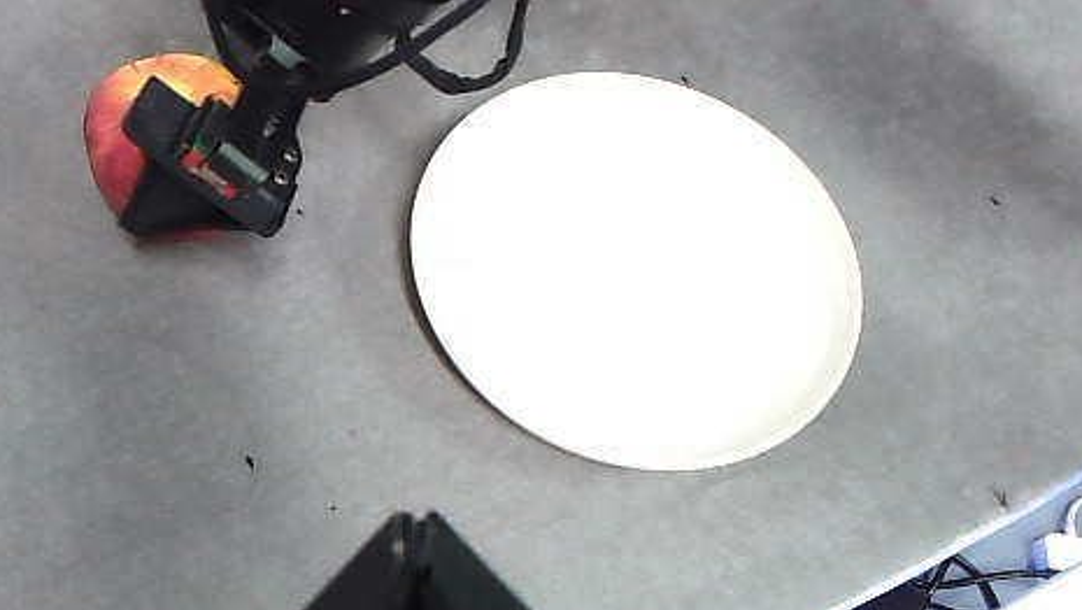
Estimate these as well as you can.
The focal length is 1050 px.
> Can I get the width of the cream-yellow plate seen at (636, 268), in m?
0.203 metres
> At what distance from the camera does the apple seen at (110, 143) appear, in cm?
42.0 centimetres
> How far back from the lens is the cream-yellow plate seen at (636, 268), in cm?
48.7 centimetres
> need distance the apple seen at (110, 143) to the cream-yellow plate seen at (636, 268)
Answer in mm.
237 millimetres
